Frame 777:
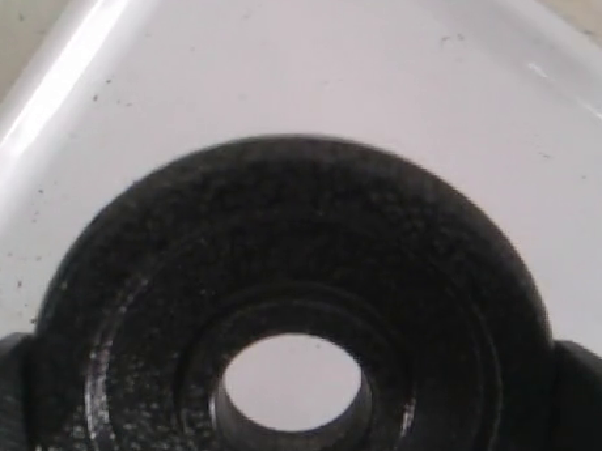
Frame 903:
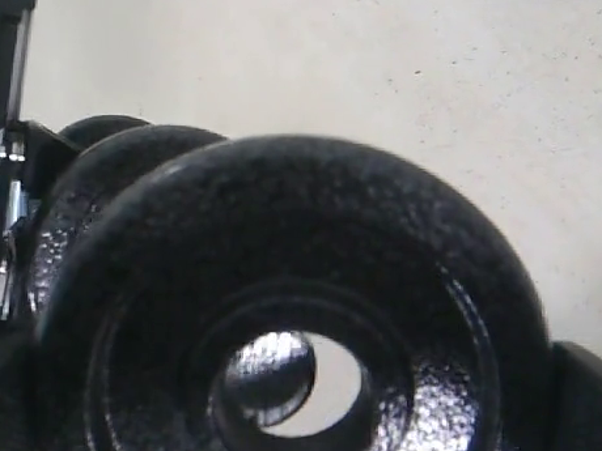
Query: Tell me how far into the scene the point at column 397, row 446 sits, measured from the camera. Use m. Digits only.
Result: 0.096
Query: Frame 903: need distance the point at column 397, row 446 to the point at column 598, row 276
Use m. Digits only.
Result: 0.238
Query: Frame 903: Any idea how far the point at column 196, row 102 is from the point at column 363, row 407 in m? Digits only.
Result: 0.422
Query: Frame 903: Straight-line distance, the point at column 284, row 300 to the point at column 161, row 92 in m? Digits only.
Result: 0.455
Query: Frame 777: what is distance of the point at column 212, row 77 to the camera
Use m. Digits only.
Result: 0.210
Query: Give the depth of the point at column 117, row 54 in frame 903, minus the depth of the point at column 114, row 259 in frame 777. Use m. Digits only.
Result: 0.474
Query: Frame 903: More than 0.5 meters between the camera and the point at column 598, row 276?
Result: No.
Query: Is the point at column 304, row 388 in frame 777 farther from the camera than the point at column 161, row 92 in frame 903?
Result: No.
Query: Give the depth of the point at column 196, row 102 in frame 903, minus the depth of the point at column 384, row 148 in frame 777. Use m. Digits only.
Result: 0.278
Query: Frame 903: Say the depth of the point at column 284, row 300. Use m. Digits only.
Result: 0.092
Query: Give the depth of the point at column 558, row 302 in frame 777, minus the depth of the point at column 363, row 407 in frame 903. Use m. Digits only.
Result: 0.120
